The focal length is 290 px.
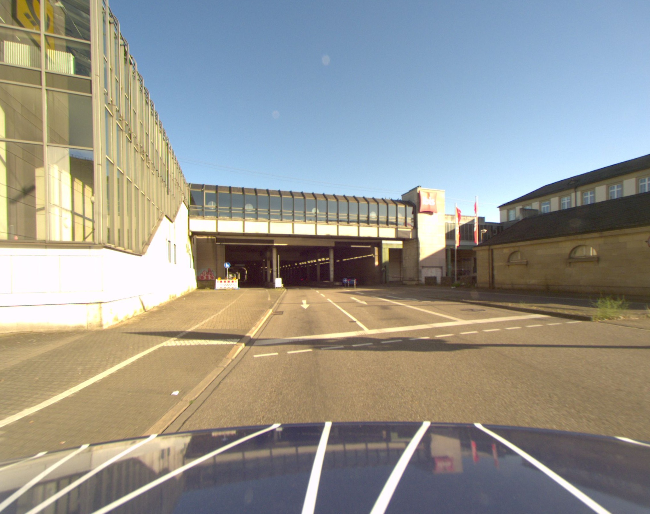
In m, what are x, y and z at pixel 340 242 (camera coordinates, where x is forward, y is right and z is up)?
(39.85, 2.27, 1.89)

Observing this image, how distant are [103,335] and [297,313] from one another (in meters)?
7.21

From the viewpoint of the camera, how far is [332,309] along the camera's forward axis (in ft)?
45.6

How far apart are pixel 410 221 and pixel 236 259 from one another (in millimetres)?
33708

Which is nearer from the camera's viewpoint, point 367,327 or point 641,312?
point 367,327

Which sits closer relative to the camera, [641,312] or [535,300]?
[641,312]

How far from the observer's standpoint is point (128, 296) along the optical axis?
10.3 meters

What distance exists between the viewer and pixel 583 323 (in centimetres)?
802

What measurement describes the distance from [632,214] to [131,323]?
25125 millimetres

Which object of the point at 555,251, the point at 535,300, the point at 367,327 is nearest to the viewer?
the point at 367,327

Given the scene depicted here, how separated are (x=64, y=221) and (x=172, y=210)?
29.1 ft

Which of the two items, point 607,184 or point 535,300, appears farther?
point 607,184

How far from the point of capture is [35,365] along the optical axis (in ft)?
16.8

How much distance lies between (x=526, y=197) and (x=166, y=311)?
56239 millimetres

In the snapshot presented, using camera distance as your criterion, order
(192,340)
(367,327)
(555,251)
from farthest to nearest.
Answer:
(555,251), (367,327), (192,340)

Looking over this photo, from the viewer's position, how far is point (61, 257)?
26.0 feet

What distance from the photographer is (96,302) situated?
26.5 ft

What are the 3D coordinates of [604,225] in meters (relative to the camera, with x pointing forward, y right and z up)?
(16.86, 16.32, 1.80)

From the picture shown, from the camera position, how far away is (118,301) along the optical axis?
9328 millimetres

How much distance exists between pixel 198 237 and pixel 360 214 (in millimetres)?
18533

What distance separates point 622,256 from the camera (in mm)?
15687

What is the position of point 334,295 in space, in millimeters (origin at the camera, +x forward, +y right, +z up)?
(22513, 769, -3055)

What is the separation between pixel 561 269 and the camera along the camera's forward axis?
1865cm
